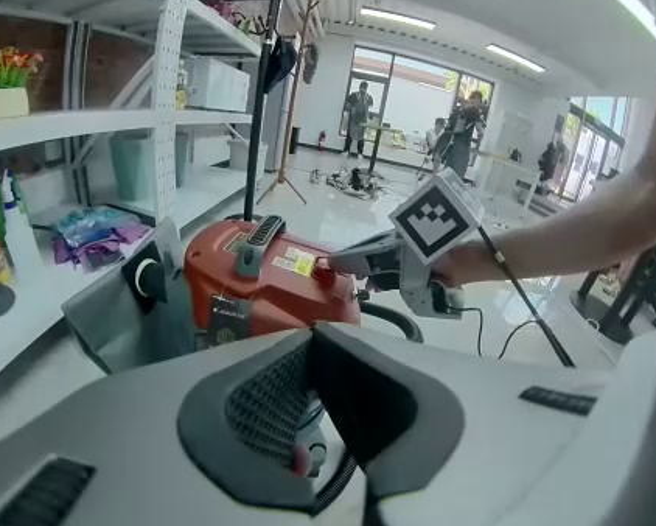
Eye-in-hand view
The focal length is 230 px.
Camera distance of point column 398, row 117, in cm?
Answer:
405.8 cm.
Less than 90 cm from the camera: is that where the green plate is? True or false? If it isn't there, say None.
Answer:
None
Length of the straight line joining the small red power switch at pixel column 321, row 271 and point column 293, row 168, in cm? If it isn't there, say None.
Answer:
269.2 cm.
